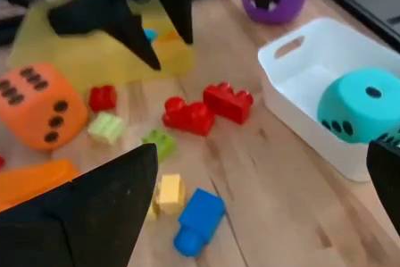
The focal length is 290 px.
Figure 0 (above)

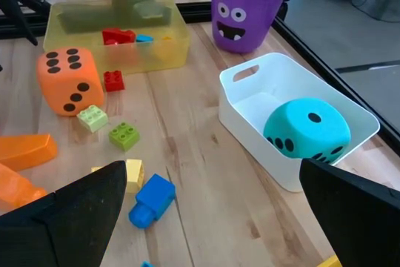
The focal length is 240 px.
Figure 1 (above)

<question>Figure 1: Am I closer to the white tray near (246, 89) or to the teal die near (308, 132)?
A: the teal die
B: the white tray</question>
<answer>A: the teal die</answer>
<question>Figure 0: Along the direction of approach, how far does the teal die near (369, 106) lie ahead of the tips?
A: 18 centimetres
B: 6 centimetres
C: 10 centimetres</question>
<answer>A: 18 centimetres</answer>
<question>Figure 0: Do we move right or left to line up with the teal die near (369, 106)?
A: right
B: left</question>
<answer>A: right</answer>
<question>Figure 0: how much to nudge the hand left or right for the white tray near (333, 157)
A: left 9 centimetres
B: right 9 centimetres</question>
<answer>B: right 9 centimetres</answer>
